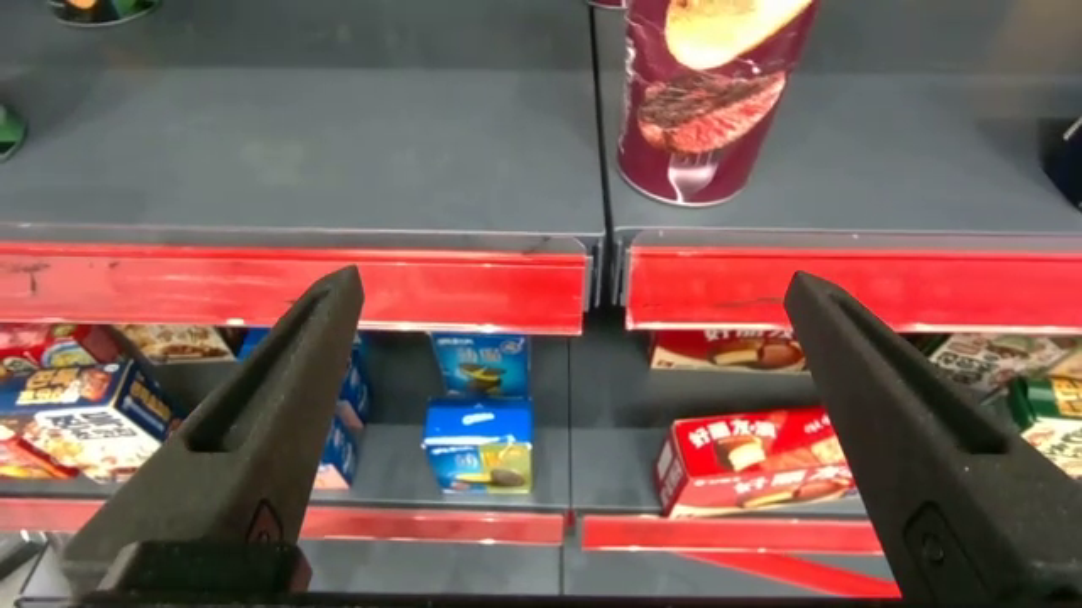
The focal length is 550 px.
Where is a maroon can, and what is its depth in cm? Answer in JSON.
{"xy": [712, 48], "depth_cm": 20.3}
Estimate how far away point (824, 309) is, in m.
0.108
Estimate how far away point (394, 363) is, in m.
0.664
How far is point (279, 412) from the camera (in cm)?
8.2
